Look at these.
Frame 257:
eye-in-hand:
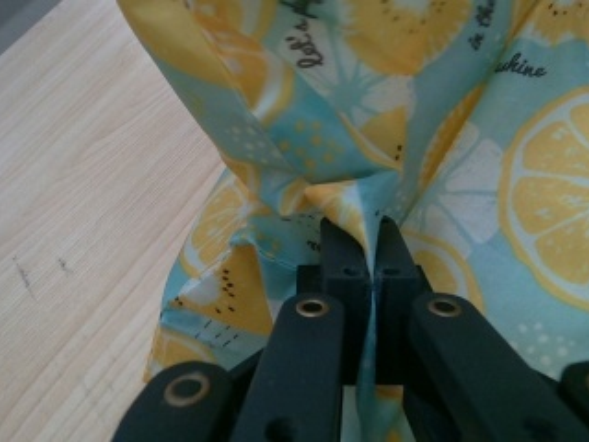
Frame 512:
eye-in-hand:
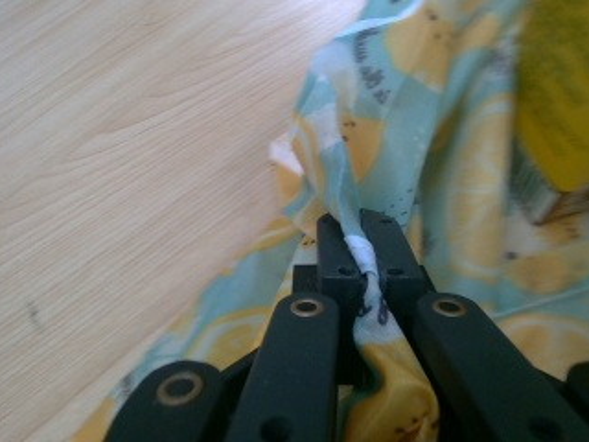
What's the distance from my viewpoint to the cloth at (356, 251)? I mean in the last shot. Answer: Estimated at 0.088 m.
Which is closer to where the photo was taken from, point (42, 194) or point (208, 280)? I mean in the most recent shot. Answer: Point (208, 280) is in front.
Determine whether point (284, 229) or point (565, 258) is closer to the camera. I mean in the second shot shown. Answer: Going with point (565, 258).
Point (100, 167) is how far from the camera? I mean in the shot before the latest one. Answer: It's 0.248 m away.
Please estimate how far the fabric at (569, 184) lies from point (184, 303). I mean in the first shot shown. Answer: ~0.131 m
